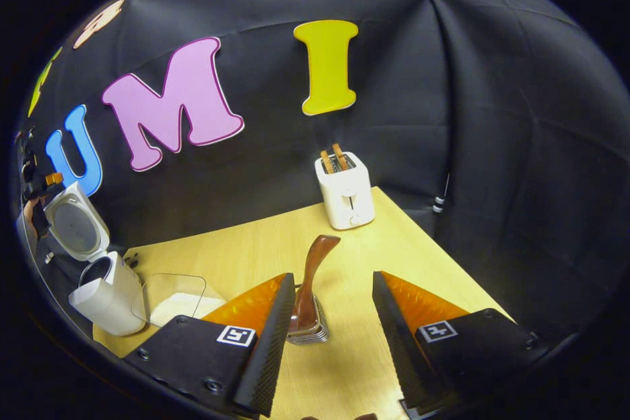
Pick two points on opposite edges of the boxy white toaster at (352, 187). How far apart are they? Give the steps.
True size ≈ 11.3 cm
Opposite edges: (323, 196), (370, 183)
Apparent size = √((370 - 323)² + (196 - 183)²) = 49 px
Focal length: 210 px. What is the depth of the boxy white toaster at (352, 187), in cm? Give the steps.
Depth = focal length · true size / apparent size = 210 · 11.3 / 49 = 48.4 cm
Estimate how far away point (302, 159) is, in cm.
60.8
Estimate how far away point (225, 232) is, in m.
0.64
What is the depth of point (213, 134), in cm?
46.4
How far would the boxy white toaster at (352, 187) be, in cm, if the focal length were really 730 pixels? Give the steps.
Depth = focal length · true size / apparent size = 730 · 11.3 / 49 = 168.3 cm
